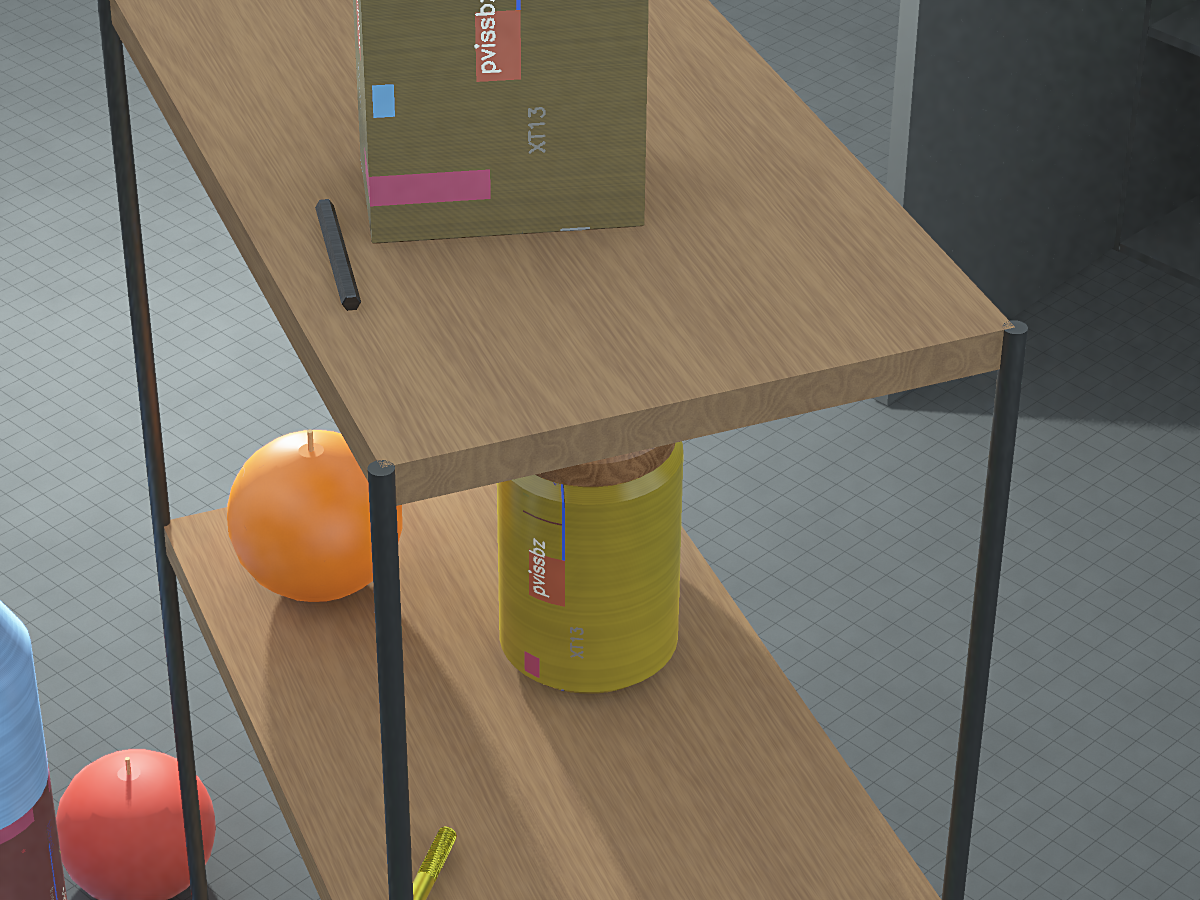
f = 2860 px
The distance separating the jar seen at (592, 570) and the bolt seen at (433, 863) is roughly 0.14 meters.
Of point (971, 253) and the jar seen at (592, 570), the shallower in depth is the jar seen at (592, 570).
The bolt seen at (433, 863) sits 1.12 meters from the camera.
Point (904, 353) appears at a camera distance of 0.95 meters.
A string stretched from point (904, 353) to point (23, 98) would measure 1.44 meters.
Comparing point (57, 792) and point (23, 98), the smaller distance from the camera belongs to point (57, 792).
Looking at point (539, 493) and point (233, 343), what sits nearer the lens is point (539, 493).
